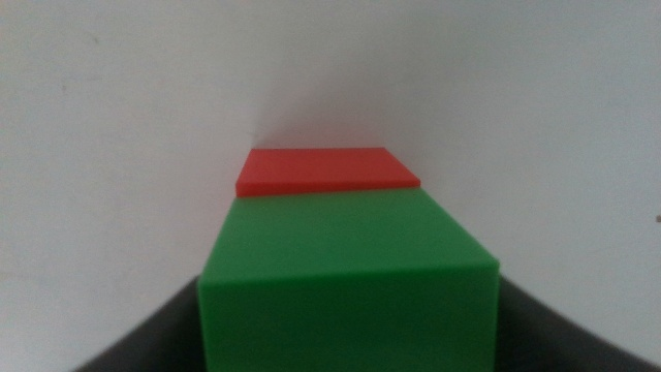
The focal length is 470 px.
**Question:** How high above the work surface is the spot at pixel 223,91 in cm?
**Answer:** About 0.0 cm.

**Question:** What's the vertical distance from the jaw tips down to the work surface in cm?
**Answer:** About 5.1 cm.

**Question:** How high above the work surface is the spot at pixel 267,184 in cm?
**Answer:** About 3.8 cm.

